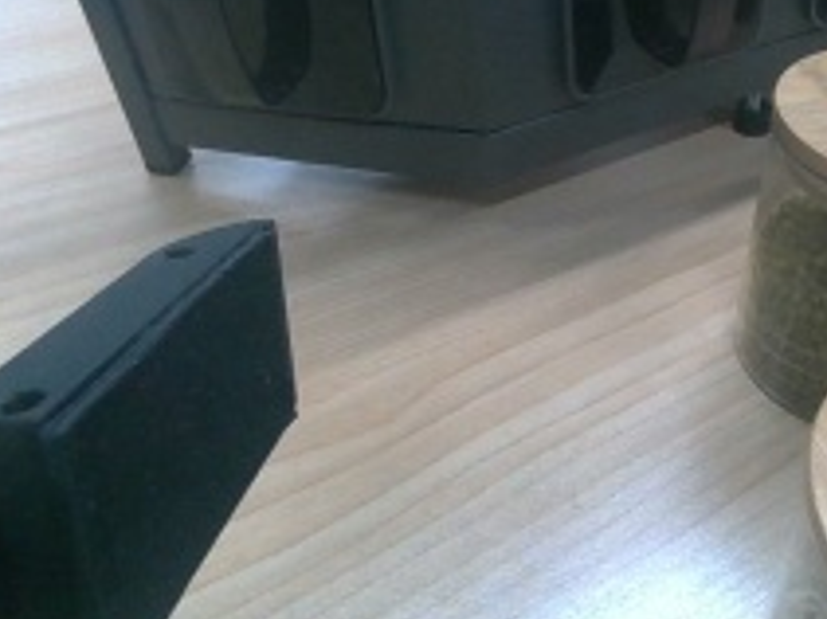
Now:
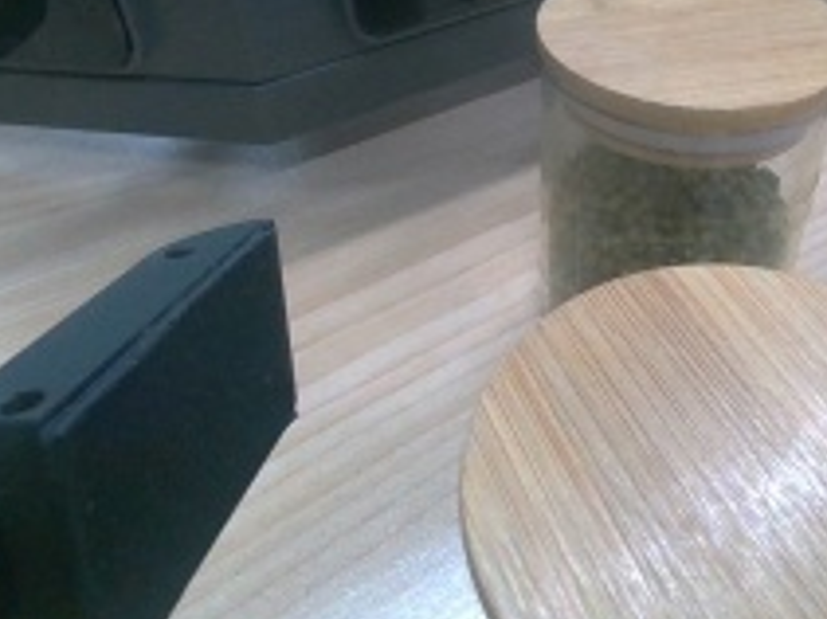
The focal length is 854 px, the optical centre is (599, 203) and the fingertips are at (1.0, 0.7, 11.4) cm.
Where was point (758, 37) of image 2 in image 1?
out of view
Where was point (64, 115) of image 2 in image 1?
[309, 151]
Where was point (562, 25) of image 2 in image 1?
[800, 108]
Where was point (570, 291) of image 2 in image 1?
[777, 337]
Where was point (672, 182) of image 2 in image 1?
out of view
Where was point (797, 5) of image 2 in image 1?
out of view
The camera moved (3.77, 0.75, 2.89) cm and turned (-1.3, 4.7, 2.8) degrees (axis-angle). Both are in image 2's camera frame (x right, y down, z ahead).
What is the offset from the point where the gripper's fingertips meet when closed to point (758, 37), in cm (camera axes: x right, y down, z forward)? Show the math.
Match in image 1: out of view, so can't triangulate
Depth by eye ~ 17.7 cm
Right of the camera = (x - centre x) * depth / focal length = (758 - 599) * 17.7 / 854 = 3.3 cm
Down from the camera = (y - centre y) * depth / focal length = (37 - 203) * 17.7 / 854 = -3.4 cm
Offset = (right, down, depth) - fingertips = (3.3, -3.4, 17.7) - (1.0, 0.7, 11.4) = (2.3, -4.1, 6.3) cm
Between the fingers? no
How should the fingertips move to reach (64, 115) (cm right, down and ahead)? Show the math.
Match in image 1: (309, 151)
Lens distortion: small
Without the rotation = (309, 151) rotated by (1.3, -4.7, -2.8) degrees = (225, 146)
Disparity in x = 225 - 64 = 161 px
Pixels from centre = 225 - 599 = -374 px
Depth = (focal length * move right - pixels from centre * move ahead) / disparity = (854 * 3.77 - (-374) * 2.89) / 161 = (3219.58 - (-1080.86)) / 161 = 4300.44 / 161 = 26.7 cm
Right of the camera ~ -16.9 cm
Down from the camera ~ -2.8 cm
Offset = (right, down, depth) - fingertips = (-16.9, -2.8, 26.7) - (1.0, 0.7, 11.4) = (-17.9, -3.5, 15.3) cm
Between the fingers? no
